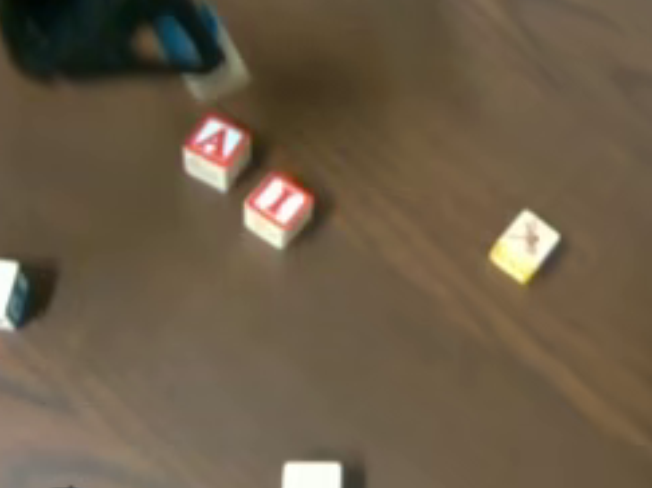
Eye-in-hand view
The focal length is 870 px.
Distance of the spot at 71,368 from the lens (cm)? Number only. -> 52.1
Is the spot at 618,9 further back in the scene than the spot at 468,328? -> yes
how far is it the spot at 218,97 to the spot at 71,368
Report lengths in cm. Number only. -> 19.7
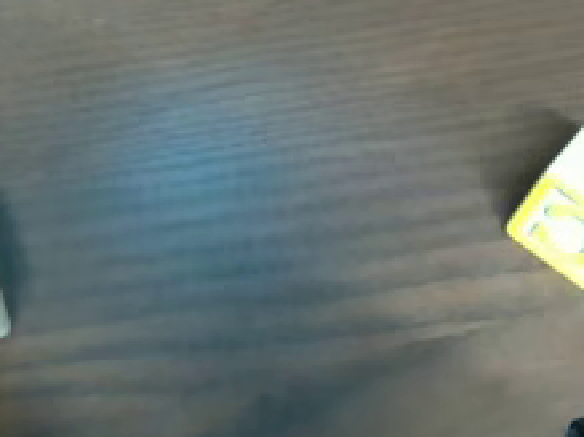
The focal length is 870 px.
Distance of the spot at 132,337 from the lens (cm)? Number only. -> 20.3
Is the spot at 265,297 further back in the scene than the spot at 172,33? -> no
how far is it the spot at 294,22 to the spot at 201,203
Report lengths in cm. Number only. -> 6.9
